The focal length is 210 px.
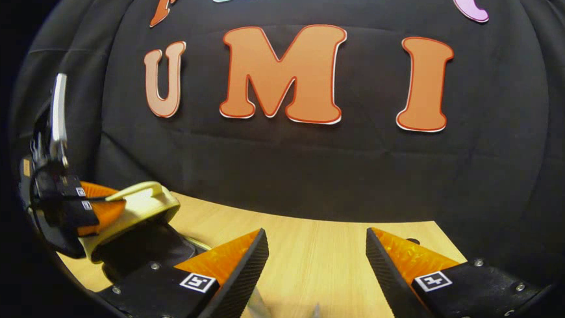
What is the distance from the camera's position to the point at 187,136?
694 mm

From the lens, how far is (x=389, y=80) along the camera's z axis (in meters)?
0.445

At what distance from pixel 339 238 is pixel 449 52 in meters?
0.696

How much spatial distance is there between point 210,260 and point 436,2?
76.2cm

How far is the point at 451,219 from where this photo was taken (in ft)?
1.750

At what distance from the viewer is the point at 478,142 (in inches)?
16.44

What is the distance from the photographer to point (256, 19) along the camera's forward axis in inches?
19.19

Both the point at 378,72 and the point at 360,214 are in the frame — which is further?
the point at 360,214

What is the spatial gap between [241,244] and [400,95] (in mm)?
522

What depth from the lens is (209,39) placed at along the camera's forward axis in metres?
0.547

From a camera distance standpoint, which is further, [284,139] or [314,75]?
[284,139]

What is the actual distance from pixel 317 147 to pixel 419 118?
0.978ft

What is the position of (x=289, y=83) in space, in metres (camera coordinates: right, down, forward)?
(0.014, -0.225, 0.521)

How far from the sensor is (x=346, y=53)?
0.451m

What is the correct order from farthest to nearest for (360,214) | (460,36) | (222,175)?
1. (222,175)
2. (360,214)
3. (460,36)

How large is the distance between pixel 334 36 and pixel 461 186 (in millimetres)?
652

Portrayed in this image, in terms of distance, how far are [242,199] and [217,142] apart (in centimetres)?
23.9

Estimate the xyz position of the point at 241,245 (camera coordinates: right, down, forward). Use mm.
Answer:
(-30, 67, 130)

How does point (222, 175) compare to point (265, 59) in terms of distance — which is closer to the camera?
point (265, 59)

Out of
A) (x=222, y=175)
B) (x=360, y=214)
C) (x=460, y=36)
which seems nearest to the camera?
(x=460, y=36)

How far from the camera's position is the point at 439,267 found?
0.072m

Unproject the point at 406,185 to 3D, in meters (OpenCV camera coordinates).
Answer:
(0.365, 0.097, 0.540)

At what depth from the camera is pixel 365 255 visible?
1.584 ft
